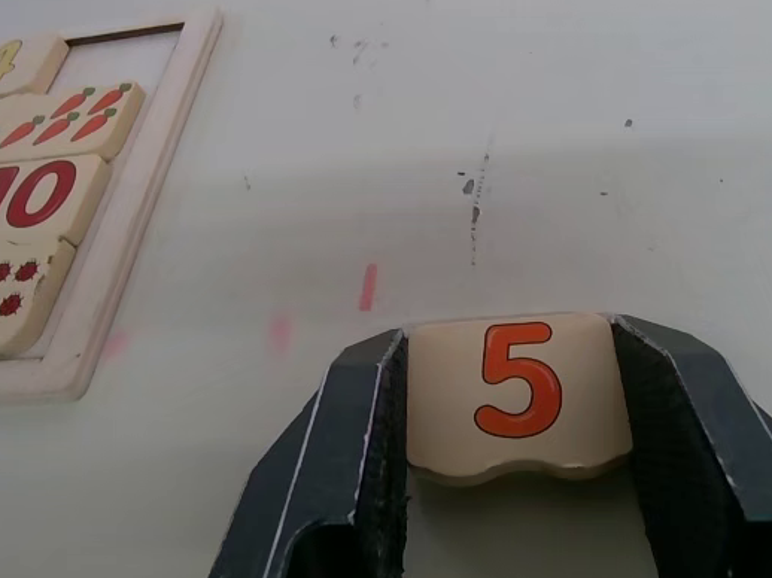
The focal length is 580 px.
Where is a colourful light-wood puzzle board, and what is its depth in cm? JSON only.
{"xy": [72, 155], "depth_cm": 14.3}
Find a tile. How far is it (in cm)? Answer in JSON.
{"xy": [510, 394], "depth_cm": 9.3}
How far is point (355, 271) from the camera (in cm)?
11.7
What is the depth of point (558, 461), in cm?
8.7
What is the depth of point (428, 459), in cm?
9.0
